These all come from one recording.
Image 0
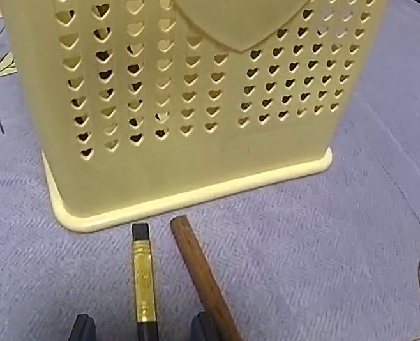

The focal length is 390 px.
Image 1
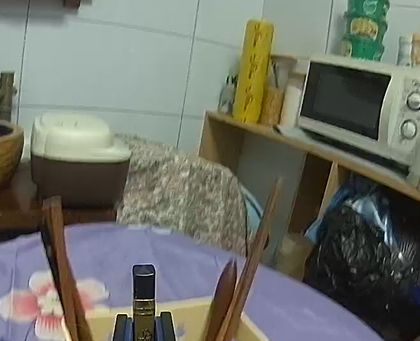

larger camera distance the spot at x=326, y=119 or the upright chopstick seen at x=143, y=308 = the spot at x=326, y=119
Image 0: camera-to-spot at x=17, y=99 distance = 8.0 in
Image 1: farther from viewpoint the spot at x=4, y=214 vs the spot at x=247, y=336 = the spot at x=4, y=214
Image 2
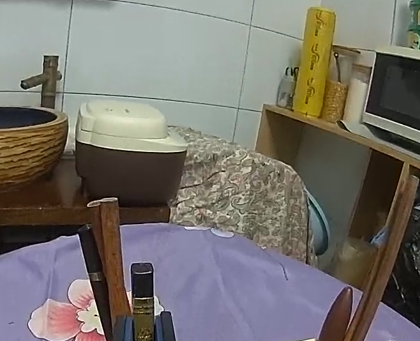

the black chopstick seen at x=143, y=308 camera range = 4.4 in
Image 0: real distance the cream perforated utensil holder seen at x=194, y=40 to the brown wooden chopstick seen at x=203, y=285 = 3.2 in
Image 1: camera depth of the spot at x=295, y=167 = 53.0 in
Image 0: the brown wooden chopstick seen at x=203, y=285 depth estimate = 5.2 in
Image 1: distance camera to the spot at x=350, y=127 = 41.4 in
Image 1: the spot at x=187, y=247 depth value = 28.1 in
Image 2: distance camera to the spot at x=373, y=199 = 45.2 in
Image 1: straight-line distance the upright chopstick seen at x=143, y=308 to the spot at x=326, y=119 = 43.6 in
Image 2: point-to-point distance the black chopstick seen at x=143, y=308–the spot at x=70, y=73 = 43.3 in
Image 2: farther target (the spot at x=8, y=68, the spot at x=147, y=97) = the spot at x=147, y=97
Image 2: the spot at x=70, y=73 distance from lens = 42.7 in
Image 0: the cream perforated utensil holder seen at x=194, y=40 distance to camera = 4.3 in
